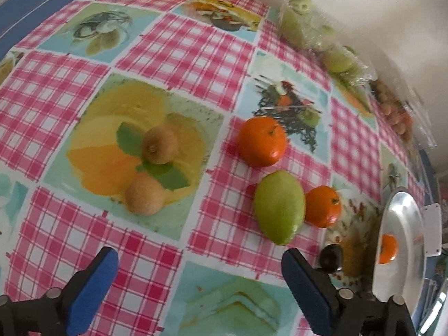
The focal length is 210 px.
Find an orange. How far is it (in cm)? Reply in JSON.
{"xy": [263, 142], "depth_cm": 14.4}
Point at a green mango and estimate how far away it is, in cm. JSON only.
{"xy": [280, 201], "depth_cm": 13.3}
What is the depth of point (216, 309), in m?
0.134
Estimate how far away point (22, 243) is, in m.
0.111
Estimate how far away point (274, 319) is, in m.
0.141
